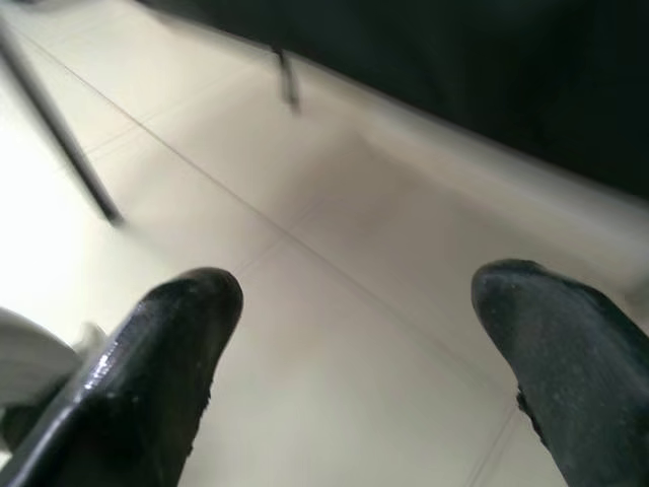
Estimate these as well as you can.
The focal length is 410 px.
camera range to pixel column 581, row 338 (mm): 67
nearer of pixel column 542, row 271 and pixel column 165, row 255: pixel column 542, row 271
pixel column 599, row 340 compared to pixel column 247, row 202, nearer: pixel column 599, row 340
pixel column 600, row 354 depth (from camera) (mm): 63
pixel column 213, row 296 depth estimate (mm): 84
